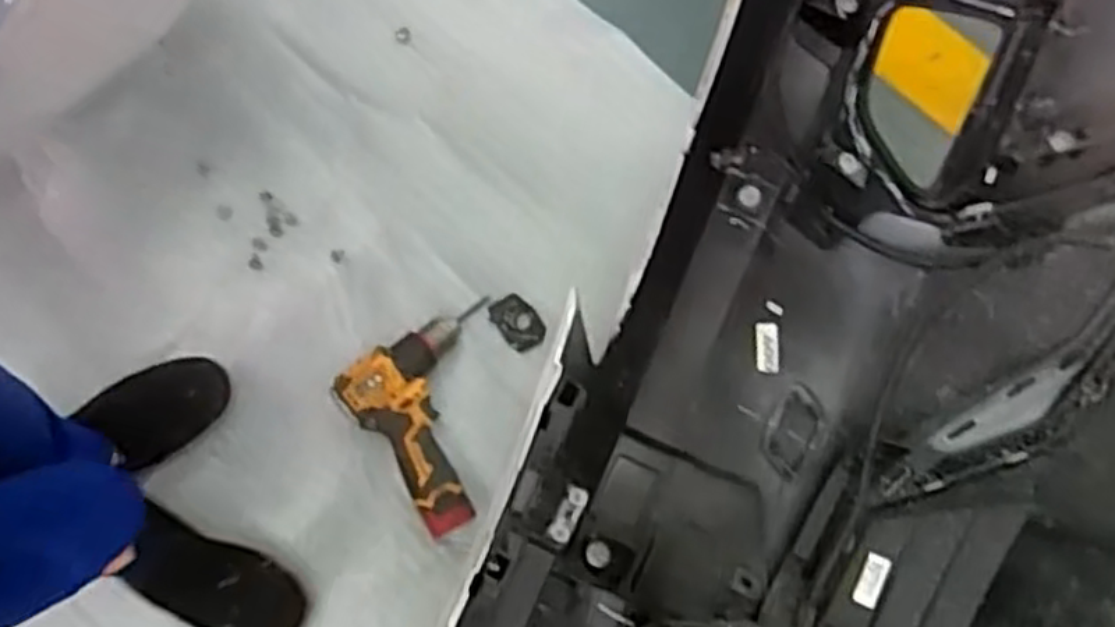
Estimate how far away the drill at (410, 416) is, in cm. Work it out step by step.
Edge pixels: (438, 316), (438, 538)
True size ≈ 23.5 cm
Size in pixels = 538 − 316 = 222 px
Focal length ≈ 960 px
Depth = focal length × true size ÷ size in pixels = 960 × 23.5 ÷ 222 = 101.6 cm
